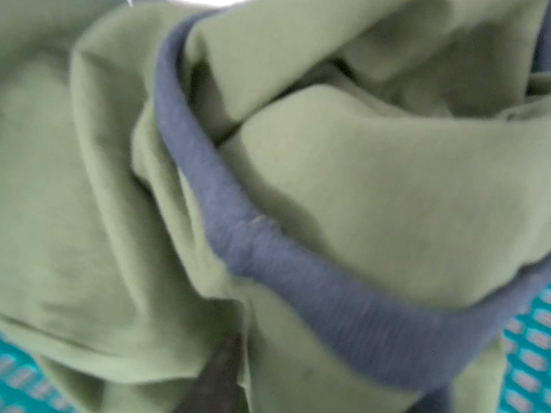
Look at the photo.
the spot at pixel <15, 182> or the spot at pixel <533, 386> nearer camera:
The spot at pixel <15, 182>
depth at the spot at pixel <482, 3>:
0.069 m
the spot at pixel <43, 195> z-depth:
0.091 m
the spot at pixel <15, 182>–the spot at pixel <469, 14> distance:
0.151 m
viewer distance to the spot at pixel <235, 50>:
0.077 m
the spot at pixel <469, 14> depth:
0.071 m
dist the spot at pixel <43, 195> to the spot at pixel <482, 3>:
0.147 m
